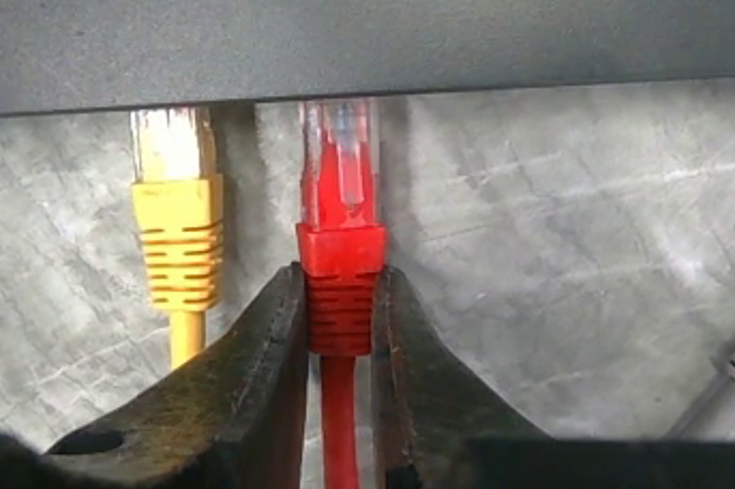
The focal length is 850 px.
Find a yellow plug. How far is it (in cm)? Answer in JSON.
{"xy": [178, 189], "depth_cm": 13.6}
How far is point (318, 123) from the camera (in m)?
0.134
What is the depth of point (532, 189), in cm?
14.7
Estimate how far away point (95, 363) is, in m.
0.160
